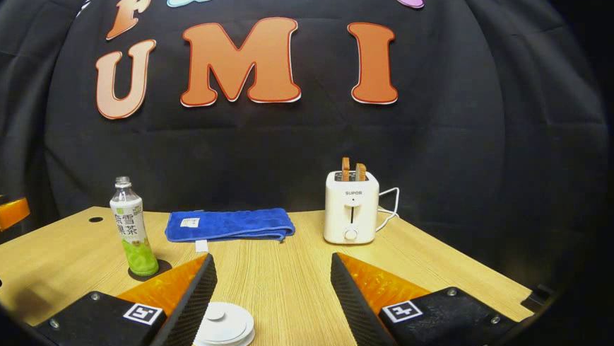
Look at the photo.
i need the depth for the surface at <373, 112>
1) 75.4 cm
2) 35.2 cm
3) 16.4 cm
1)

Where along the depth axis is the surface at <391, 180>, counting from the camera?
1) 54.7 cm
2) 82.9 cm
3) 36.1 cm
2)

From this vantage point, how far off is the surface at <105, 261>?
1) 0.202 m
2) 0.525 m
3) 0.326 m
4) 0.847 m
3)

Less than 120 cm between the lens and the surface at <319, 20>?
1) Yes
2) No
1)

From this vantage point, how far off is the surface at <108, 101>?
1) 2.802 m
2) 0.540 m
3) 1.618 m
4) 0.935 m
2)

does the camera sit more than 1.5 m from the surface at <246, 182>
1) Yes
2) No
2)

